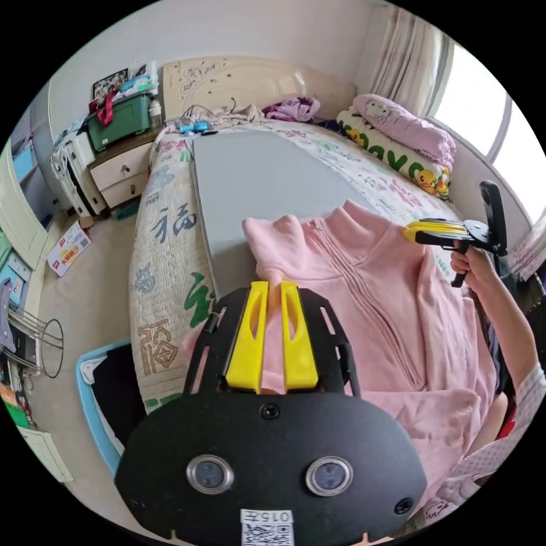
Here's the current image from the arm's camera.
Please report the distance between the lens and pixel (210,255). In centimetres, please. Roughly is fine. 31 centimetres
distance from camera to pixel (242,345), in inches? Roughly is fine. 3 inches
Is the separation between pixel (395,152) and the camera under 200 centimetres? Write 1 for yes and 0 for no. 1
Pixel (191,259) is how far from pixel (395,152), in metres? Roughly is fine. 1.48 metres
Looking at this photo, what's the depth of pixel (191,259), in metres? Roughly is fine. 0.31 metres
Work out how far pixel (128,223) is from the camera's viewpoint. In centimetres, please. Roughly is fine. 102 centimetres
